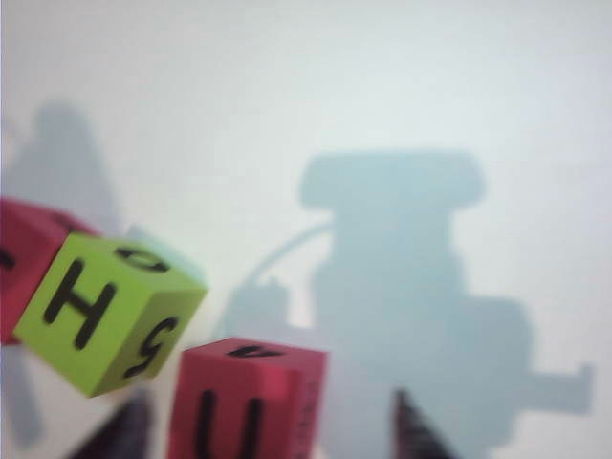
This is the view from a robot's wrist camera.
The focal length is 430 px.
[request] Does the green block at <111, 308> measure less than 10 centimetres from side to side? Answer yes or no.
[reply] Yes
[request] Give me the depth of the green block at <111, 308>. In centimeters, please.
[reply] About 18.3 centimetres.
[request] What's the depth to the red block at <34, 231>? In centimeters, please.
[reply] Close to 19.5 centimetres.
